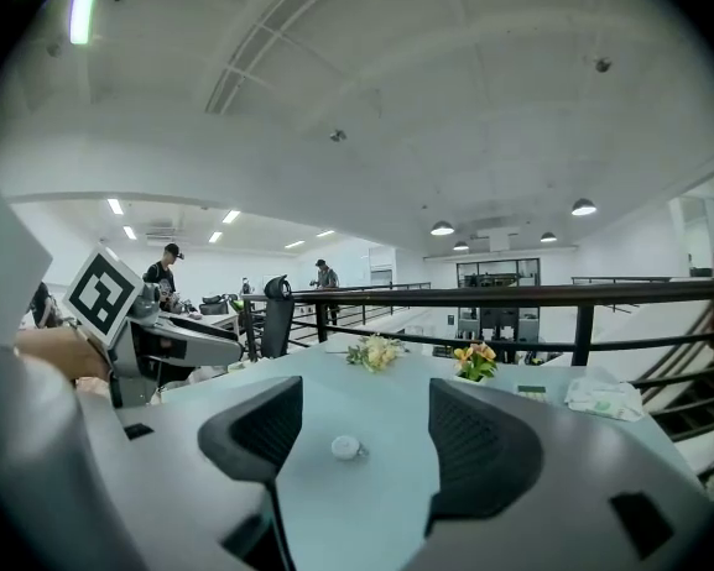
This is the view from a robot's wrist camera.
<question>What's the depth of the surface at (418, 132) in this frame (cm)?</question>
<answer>The camera is 243.3 centimetres from the surface at (418, 132).</answer>
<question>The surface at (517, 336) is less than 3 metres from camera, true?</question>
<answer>no</answer>
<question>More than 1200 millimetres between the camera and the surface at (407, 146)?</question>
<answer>yes</answer>
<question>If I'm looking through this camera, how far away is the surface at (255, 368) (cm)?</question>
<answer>Depth: 63.4 centimetres.</answer>
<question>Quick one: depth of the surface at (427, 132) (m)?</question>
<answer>About 2.410 metres.</answer>
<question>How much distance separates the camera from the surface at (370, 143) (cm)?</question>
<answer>The depth is 268.0 centimetres.</answer>
